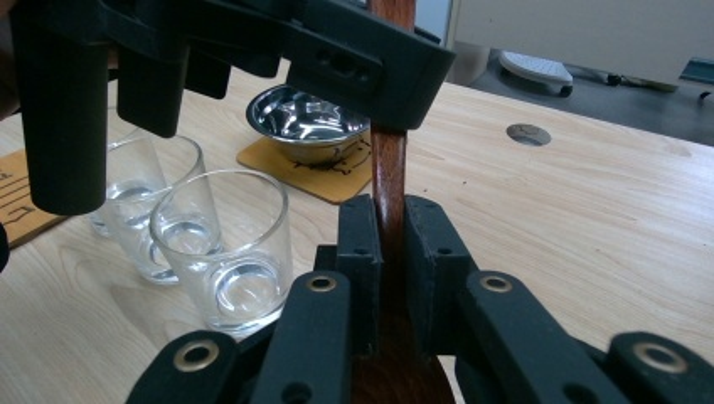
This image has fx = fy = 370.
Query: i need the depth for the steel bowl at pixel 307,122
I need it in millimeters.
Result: Its depth is about 391 millimeters.
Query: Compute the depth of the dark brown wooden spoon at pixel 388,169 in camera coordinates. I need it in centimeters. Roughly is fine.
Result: It's about 9 centimeters away.
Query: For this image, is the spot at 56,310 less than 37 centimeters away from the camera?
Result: yes
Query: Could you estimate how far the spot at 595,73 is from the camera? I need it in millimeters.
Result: Its depth is about 1991 millimeters.
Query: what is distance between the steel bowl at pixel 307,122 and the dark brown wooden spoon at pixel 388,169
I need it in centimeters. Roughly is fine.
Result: roughly 31 centimeters
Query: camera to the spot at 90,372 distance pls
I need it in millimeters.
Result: 217 millimeters, roughly.
